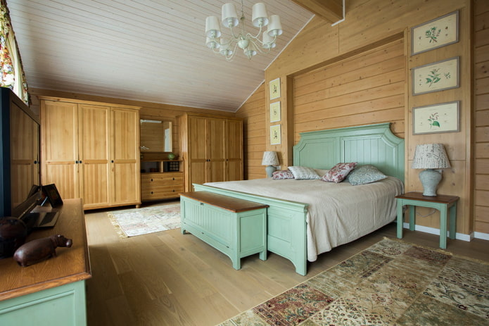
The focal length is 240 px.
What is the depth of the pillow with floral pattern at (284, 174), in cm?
371.9
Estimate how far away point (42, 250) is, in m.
0.920
